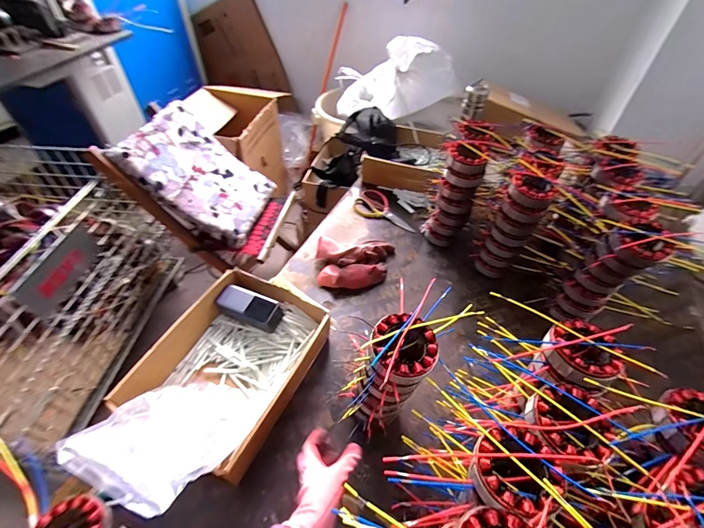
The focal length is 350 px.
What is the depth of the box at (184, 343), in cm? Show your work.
Edges: (321, 306), (213, 475)
Physical size across the line of sight ≈ 36.8 cm
Size in the image = √((321 - 213)² + (475 - 306)²) = 201 px
Depth = focal length × physical size / size in the image = 350 × 36.8 / 201 = 64.1 cm
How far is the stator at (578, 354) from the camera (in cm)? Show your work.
Edges: (542, 339), (624, 369)
Physical size across the line of sight ≈ 11.5 cm
Size in the image = √((624 - 542)² + (369 - 339)²) = 87 px
Depth = focal length × physical size / size in the image = 350 × 11.5 / 87 = 46.3 cm
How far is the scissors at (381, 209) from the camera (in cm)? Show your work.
Edges: (353, 209), (414, 229)
Physical size across the line of sight ≈ 18.4 cm
Size in the image = √((414 - 353)² + (229 - 209)²) = 64 px
Depth = focal length × physical size / size in the image = 350 × 18.4 / 64 = 100.6 cm
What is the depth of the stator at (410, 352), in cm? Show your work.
Edges: (372, 345), (437, 345)
Physical size across the line of sight ≈ 8.5 cm
Size in the image = 437 - 372 = 65 px
Depth = focal length × physical size / size in the image = 350 × 8.5 / 65 = 45.8 cm
